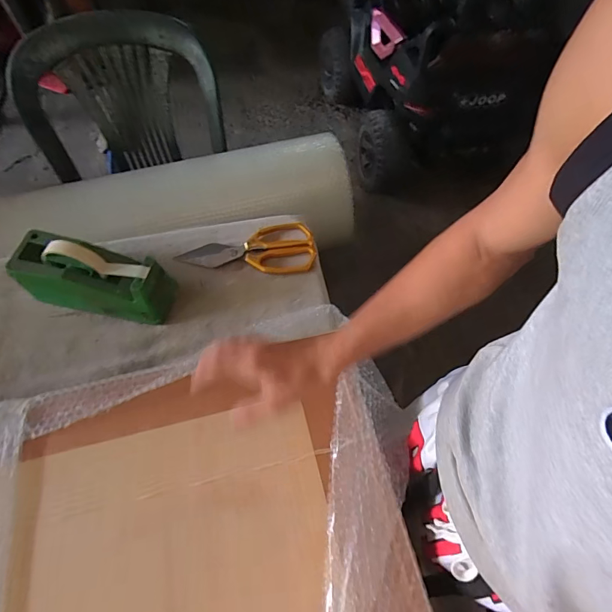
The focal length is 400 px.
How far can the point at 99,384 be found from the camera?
0.529 m

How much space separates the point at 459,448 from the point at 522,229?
0.199 m

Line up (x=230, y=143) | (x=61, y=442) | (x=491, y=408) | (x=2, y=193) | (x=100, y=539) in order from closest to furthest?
(x=491, y=408), (x=100, y=539), (x=61, y=442), (x=2, y=193), (x=230, y=143)

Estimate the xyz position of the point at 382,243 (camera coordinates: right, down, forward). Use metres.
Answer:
(0.342, -0.278, 1.768)

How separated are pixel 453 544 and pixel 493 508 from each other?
0.139 meters

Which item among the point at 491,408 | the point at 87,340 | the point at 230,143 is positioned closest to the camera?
the point at 491,408

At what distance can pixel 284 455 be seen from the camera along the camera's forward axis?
486 mm

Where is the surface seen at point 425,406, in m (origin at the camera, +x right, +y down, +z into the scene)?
(0.145, 0.122, 0.482)

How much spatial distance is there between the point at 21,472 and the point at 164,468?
169 millimetres

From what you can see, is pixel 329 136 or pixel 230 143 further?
pixel 230 143

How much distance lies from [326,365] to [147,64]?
0.930 metres

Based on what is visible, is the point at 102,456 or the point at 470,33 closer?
the point at 102,456

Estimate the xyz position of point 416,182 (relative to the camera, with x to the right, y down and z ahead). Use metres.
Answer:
(0.461, -0.515, 1.659)

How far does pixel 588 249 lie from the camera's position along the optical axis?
179 mm

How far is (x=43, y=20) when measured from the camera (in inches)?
82.18

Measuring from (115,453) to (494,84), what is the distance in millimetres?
1569

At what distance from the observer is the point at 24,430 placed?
0.497 m

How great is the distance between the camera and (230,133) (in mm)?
2034

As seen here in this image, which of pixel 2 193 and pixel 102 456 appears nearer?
pixel 102 456

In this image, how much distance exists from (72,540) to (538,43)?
1734 mm

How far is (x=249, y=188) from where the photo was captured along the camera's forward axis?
0.889 m

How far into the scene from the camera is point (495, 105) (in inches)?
55.85

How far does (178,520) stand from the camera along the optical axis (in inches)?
17.90
